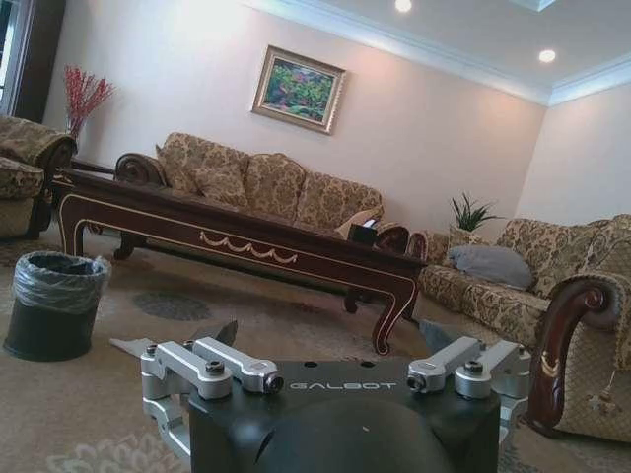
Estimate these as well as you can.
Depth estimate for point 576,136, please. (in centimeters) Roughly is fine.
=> Around 357 cm.
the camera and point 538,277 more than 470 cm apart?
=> Nope.
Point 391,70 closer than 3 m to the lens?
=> Nope.
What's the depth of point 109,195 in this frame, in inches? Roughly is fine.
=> I'd estimate 66 in.
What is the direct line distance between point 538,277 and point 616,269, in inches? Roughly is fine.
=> Approximately 36 in.
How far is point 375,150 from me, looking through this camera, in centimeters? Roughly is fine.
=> 388 cm.
